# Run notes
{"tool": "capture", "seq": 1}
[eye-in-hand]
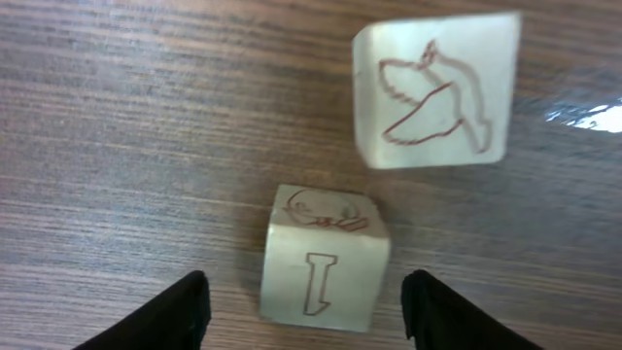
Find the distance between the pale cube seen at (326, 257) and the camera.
7.8 centimetres.
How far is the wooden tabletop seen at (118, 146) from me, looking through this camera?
10.0 centimetres.
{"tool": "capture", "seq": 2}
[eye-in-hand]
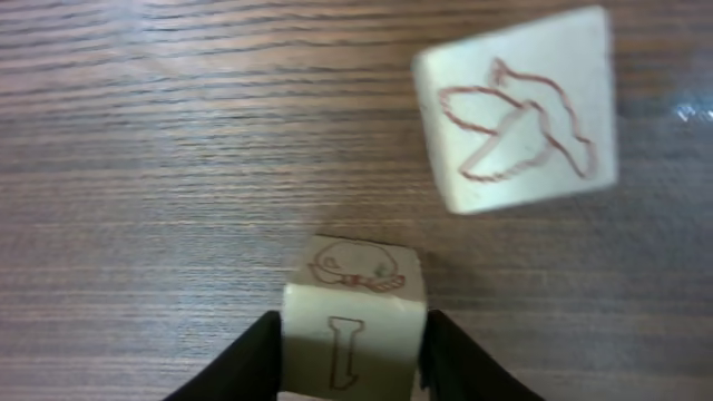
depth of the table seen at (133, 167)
10.6 centimetres.
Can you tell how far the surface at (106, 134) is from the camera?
10.4 centimetres.
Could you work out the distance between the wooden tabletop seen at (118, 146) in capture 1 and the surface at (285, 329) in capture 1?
8.9 centimetres.
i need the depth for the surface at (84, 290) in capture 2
11.9 centimetres.
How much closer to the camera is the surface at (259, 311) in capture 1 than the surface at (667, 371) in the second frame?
2.3 centimetres.
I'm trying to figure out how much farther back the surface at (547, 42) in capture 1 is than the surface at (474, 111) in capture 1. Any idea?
2.4 centimetres.
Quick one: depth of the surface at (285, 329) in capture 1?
12.2 centimetres.
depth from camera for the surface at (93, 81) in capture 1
9.4 centimetres.
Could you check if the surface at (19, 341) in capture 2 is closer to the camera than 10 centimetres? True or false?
False.
